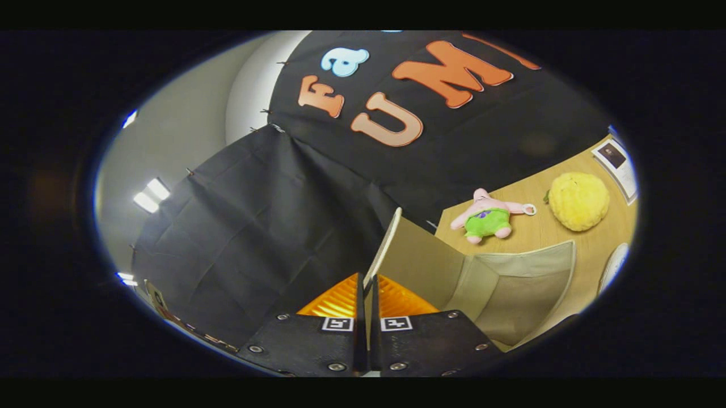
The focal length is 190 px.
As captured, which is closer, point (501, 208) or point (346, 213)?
point (501, 208)

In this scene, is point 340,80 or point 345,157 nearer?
point 340,80

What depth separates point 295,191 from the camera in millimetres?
880

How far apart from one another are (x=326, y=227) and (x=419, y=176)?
53.8 cm

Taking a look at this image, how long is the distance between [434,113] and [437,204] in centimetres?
54.1

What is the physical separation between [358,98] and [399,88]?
0.637ft

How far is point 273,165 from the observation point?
0.86 metres

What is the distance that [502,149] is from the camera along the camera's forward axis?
517 millimetres

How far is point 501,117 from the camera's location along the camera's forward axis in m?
0.43

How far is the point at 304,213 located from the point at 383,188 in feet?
1.49

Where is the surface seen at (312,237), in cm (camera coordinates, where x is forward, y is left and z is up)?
(85.9, 27.3, -14.3)

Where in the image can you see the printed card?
[616, 161]

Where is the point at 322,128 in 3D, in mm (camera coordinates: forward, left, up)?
(863, 243, 495)

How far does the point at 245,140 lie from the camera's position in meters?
0.78

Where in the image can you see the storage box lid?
[389,237]

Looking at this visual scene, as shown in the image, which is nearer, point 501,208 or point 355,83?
point 501,208

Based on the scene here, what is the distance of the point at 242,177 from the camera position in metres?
0.74

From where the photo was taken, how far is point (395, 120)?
0.67m

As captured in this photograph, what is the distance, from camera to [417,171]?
836 millimetres
